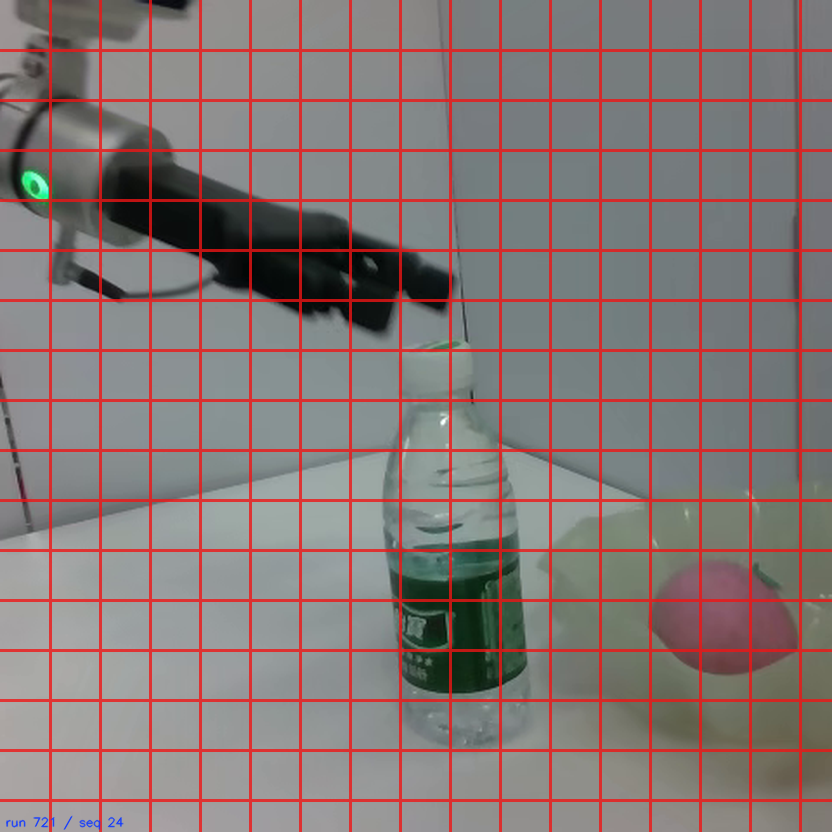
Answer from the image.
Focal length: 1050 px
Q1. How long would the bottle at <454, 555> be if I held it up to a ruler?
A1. Looks like 18.1 centimeters.

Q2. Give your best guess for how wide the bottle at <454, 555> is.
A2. Around 5.8 centimeters across.

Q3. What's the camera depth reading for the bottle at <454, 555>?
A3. It's 44.7 centimeters away.

